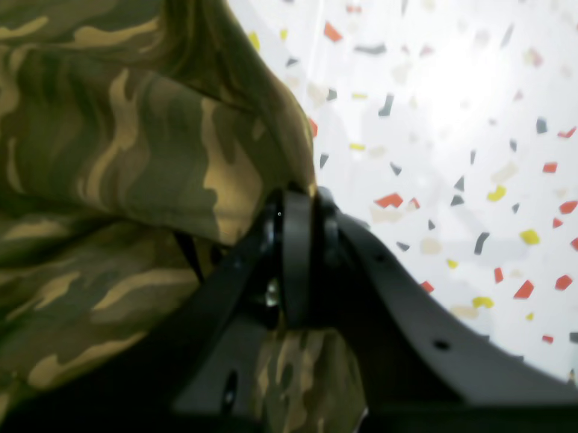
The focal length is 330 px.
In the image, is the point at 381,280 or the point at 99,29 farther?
the point at 99,29

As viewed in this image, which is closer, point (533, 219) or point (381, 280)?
point (381, 280)

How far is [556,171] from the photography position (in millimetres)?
205

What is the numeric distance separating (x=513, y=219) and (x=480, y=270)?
1.56 inches

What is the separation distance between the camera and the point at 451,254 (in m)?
0.204

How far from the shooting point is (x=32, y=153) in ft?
0.611

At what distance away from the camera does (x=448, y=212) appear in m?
0.204

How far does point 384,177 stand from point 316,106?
0.202ft

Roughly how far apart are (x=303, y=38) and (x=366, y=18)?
43mm

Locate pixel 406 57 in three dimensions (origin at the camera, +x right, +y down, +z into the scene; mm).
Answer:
(76, -103, 209)

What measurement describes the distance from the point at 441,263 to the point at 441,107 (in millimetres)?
100

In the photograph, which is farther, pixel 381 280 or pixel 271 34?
pixel 271 34

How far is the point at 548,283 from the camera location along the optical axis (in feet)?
0.665

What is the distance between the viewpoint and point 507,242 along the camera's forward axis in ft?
0.668

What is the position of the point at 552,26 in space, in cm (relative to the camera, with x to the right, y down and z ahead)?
(17.5, -12.7, 20.8)

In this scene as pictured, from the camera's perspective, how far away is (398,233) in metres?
0.204

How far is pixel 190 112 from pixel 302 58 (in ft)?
0.274

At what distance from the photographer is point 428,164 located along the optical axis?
0.205 meters

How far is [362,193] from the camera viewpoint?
0.672ft

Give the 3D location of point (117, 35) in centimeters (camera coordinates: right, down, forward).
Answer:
(-9.4, -9.9, 18.6)
